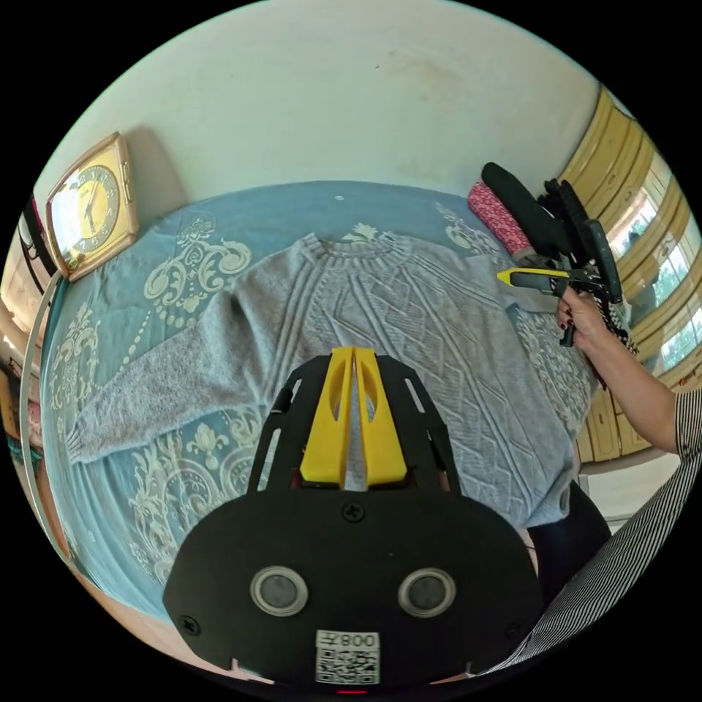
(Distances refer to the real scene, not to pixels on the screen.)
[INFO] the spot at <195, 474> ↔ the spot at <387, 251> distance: 57 centimetres
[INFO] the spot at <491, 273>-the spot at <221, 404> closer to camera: the spot at <221, 404>
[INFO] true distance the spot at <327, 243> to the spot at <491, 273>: 48 centimetres
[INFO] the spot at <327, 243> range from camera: 42 centimetres
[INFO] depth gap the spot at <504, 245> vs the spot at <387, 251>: 19 centimetres
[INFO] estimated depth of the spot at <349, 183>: 58 centimetres
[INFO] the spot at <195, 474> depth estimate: 22 centimetres
